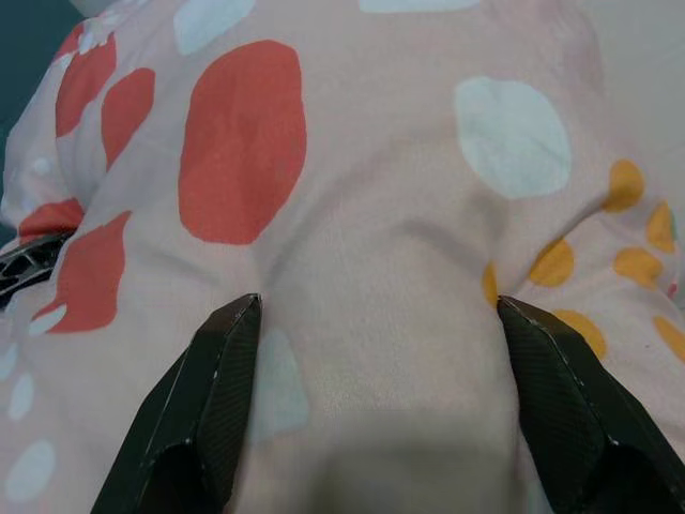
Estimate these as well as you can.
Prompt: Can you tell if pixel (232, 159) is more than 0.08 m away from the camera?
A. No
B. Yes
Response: B

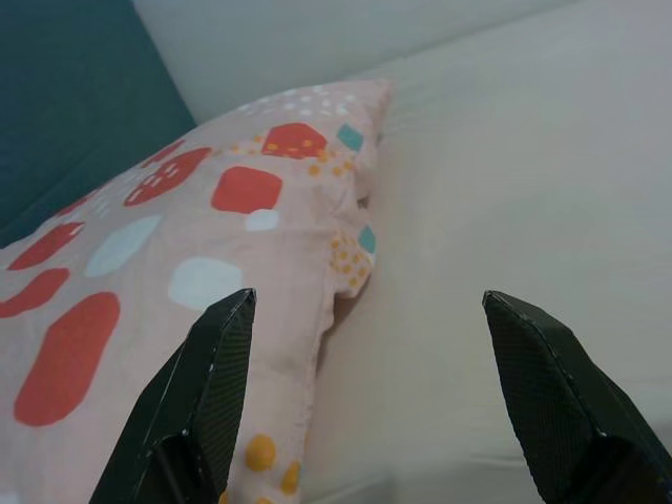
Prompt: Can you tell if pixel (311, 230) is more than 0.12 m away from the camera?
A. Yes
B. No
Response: A

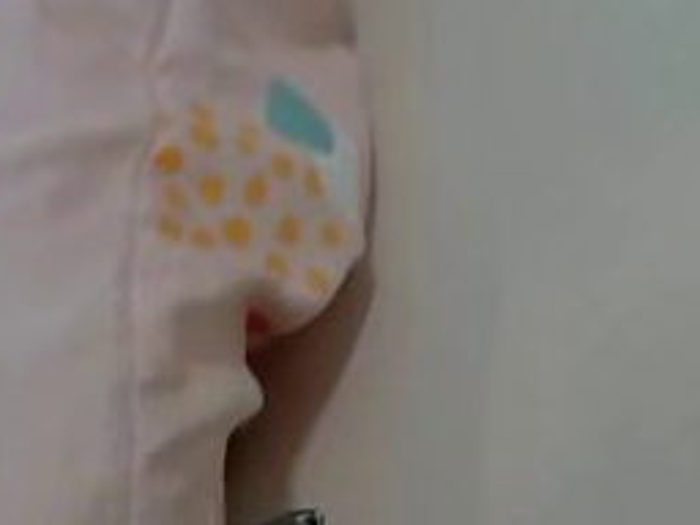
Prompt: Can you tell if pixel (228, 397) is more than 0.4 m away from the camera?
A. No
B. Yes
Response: A

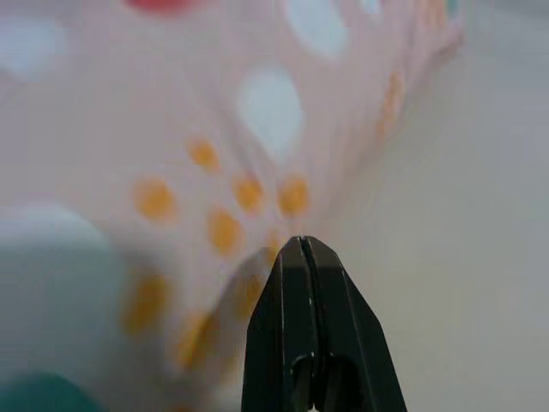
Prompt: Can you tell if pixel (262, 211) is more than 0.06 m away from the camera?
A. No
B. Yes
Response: B

